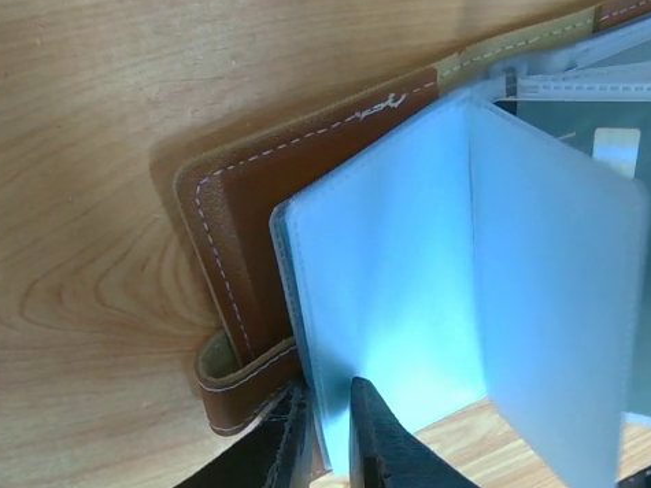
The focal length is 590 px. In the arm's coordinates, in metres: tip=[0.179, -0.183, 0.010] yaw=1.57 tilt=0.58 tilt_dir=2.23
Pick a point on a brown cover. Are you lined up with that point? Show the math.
Brown cover: at (240, 178)
Going straight down, the gripper lands at: (316, 372)
Offset right in the image ≈ -0.019 m
Offset up in the image ≈ 0.056 m
Image right, in the arm's axes = (cos(yaw), sin(yaw)) = (cos(1.57), sin(1.57)) = (0.001, 1.000)
Image up, in the arm's axes = (-sin(yaw), cos(yaw)) = (-1.000, 0.001)
Move = offset right × image right + offset up × image up = -0.019 × (0.001, 1.000) + 0.056 × (-1.000, 0.001) = (-0.056, -0.019) m
New position = tip + move = (0.179, -0.183) + (-0.056, -0.019) = (0.123, -0.202) m
Distance to move = √((-0.056)² + (-0.019)²) = 0.059 m
Lined up (within 0.02 m)? 0.059 ≥ 0.02, so no
